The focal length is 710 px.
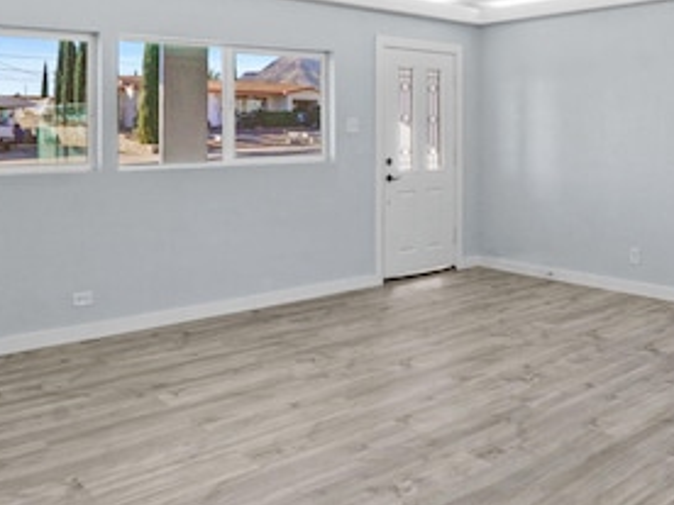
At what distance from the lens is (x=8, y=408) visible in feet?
12.5

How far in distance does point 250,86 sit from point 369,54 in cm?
124

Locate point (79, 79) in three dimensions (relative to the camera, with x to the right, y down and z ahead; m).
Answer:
(-1.76, -1.20, 4.80)

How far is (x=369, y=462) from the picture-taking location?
3184mm

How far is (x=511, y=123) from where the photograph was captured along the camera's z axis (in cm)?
703

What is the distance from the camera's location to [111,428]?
11.7 feet

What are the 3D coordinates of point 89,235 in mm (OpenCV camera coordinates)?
(-1673, -141, 4898)

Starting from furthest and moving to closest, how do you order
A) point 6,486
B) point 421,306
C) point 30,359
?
point 421,306
point 30,359
point 6,486

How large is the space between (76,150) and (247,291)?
1.70m

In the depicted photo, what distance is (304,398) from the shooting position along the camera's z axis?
12.8ft

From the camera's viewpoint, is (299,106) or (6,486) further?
(299,106)

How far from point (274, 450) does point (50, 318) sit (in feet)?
7.27

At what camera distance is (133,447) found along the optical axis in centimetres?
336

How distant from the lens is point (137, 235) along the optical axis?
511 cm

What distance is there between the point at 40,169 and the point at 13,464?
6.99 feet

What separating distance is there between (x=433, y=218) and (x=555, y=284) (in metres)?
1.31

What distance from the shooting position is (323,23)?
5857 mm

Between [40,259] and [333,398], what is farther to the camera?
[40,259]

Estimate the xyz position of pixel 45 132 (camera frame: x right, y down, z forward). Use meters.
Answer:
(-1.95, -0.82, 4.75)

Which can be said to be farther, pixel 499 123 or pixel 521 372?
pixel 499 123

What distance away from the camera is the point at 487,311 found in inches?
223

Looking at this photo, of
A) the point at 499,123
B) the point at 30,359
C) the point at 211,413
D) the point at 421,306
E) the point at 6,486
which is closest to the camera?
the point at 6,486

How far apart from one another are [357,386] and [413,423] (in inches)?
22.1
